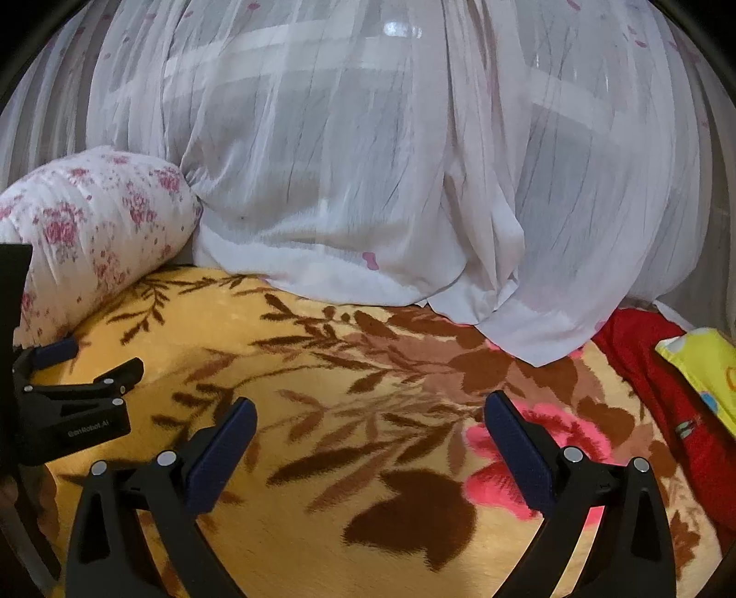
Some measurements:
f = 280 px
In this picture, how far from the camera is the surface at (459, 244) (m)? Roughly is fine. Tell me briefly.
The depth of the surface at (459, 244) is 0.42 m.

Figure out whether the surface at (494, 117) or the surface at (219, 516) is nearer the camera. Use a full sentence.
Between the surface at (219, 516) and the surface at (494, 117), the one closer to the camera is the surface at (219, 516).

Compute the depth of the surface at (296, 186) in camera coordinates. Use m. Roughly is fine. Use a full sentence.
Relative to the camera, the surface at (296, 186) sits at a depth of 0.42 m.

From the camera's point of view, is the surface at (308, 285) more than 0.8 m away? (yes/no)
no

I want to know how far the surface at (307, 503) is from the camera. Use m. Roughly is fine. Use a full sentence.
The surface at (307, 503) lies at roughly 0.18 m from the camera.

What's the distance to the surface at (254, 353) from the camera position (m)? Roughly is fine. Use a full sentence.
In this image, the depth of the surface at (254, 353) is roughly 0.33 m.

